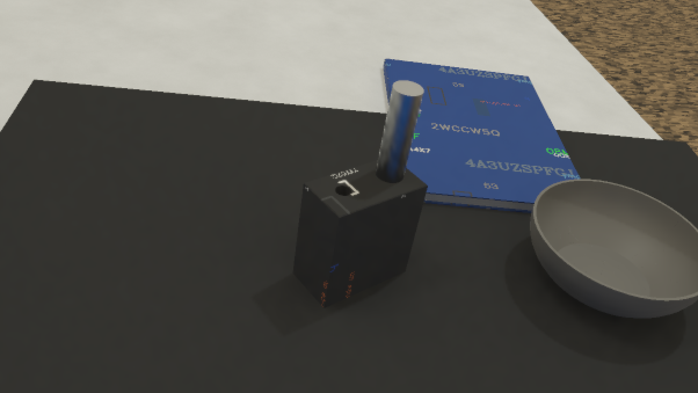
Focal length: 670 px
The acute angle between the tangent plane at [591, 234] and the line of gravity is 53 deg.
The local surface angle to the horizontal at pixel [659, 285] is 36 deg.
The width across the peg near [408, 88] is 16mm.
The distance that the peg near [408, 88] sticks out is 53mm.
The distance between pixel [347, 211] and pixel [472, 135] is 221mm.
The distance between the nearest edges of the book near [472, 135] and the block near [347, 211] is 50mm.
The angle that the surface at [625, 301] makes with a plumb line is 8 deg.
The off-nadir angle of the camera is 53 deg.
